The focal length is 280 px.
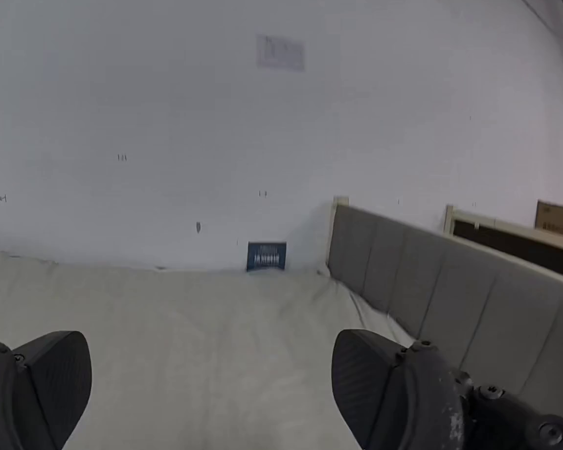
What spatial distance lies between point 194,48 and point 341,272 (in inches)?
43.59

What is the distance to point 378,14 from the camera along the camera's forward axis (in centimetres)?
119.1

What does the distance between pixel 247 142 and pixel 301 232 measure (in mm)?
469

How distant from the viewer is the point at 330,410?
1.524ft

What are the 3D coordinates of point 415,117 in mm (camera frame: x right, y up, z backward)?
(753, 553, -1359)

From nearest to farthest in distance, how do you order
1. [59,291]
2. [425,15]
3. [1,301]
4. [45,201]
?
[1,301] → [59,291] → [45,201] → [425,15]

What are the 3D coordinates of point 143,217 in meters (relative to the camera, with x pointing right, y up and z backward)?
(-0.576, 0.029, -1.066)

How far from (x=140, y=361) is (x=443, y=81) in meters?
1.95

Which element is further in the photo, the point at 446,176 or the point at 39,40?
the point at 446,176

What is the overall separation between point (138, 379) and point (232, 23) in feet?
4.37

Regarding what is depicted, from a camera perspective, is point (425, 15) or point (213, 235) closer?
point (213, 235)

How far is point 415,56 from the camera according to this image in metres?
1.30

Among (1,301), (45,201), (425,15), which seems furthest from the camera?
(425,15)

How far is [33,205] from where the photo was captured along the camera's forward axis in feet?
2.94

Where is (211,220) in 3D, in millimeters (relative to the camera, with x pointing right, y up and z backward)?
(-298, 20, -1154)

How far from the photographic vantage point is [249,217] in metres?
1.20

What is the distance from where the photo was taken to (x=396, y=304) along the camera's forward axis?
74.6 centimetres

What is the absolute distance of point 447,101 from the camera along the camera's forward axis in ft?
4.64

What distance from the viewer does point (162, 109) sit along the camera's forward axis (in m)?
1.00

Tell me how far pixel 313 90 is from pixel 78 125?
3.468ft

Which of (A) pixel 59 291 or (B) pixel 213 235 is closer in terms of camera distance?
(A) pixel 59 291

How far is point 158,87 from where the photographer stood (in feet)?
3.20

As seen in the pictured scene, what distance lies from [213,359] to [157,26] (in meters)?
1.27
